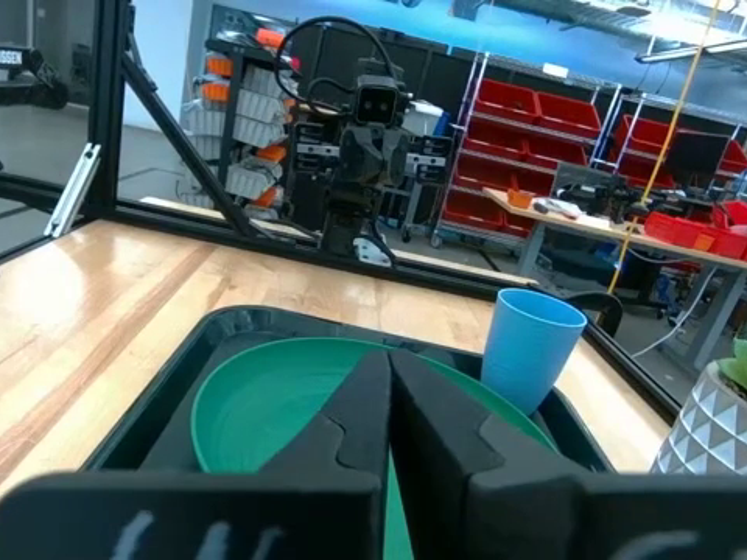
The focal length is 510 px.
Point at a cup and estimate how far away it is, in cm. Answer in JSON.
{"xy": [536, 332], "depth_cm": 41.1}
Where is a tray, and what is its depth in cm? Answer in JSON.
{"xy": [148, 442], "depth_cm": 31.9}
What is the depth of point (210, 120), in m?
2.692
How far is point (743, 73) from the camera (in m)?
4.259
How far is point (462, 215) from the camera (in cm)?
402.0
